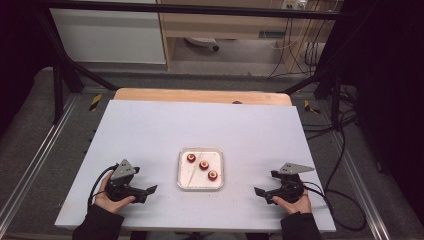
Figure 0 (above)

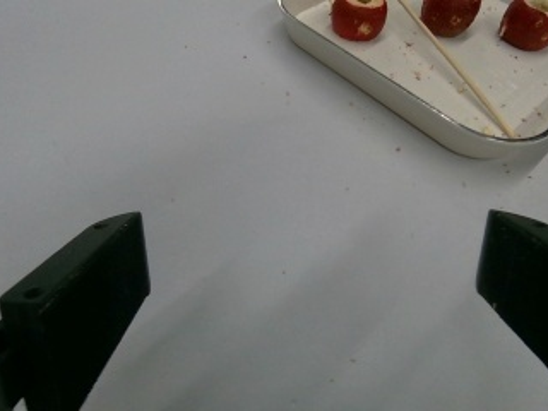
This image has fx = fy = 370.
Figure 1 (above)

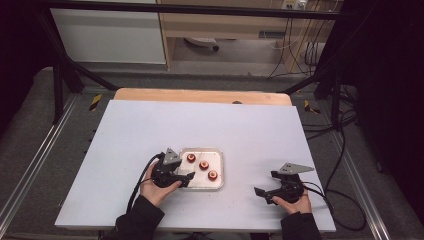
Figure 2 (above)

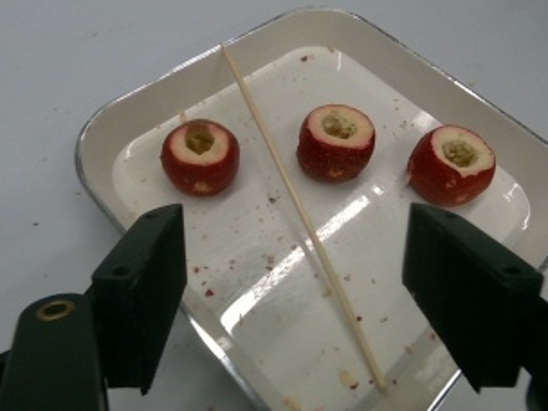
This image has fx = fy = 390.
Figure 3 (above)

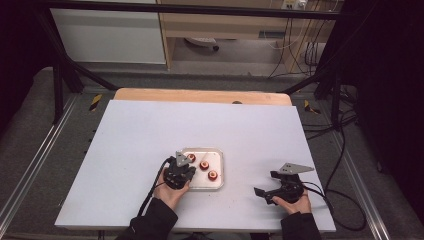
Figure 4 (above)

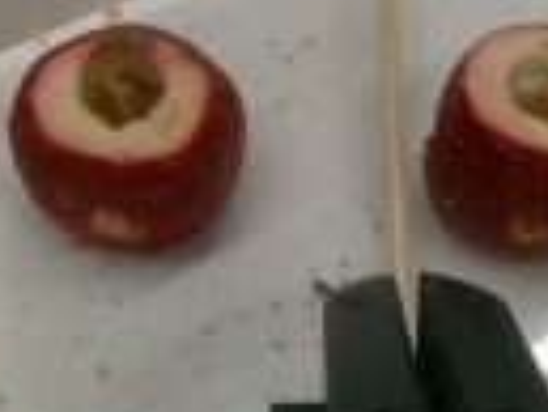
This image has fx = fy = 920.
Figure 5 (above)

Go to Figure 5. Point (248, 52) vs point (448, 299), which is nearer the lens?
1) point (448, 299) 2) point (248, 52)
1)

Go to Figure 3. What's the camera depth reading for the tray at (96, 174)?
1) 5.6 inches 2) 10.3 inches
1)

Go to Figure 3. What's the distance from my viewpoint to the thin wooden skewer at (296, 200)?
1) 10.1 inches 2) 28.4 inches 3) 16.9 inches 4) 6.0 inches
4)

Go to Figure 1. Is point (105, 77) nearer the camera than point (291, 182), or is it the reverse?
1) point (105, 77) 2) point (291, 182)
2)

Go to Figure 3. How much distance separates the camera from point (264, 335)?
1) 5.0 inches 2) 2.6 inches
1)

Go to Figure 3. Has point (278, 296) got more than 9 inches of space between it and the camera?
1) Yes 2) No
2)

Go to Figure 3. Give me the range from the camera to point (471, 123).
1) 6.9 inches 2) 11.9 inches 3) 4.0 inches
1)

